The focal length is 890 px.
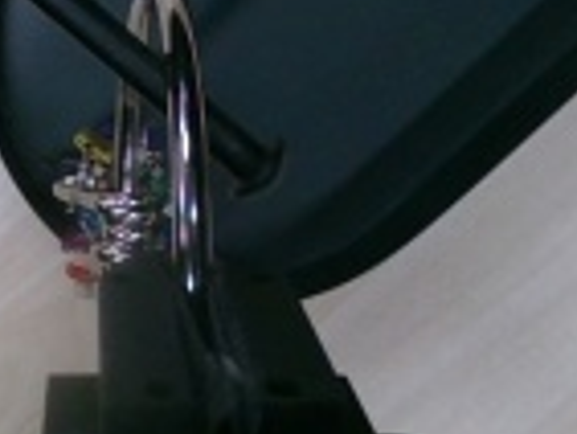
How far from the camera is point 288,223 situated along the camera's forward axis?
0.298 metres

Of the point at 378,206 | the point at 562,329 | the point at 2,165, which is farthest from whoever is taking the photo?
the point at 562,329

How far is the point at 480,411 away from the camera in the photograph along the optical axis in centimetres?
32.5

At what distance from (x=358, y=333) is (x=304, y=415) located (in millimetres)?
233

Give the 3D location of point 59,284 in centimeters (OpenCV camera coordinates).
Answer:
(-7.6, 2.2, 28.7)

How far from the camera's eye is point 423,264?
31.1 centimetres

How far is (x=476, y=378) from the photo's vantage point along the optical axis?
323mm

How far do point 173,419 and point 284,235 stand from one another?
221 mm

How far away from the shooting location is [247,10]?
28.2cm

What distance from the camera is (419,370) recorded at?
1.043 feet

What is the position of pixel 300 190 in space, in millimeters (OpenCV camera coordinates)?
(3, -8, 297)

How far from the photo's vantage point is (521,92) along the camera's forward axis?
303mm

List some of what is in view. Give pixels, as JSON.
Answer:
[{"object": "key ring", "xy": [178, 120]}]

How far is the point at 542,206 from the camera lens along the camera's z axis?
1.034 ft

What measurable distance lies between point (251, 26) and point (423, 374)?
0.433 feet

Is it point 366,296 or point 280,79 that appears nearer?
point 280,79

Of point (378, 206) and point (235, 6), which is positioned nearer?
point (235, 6)
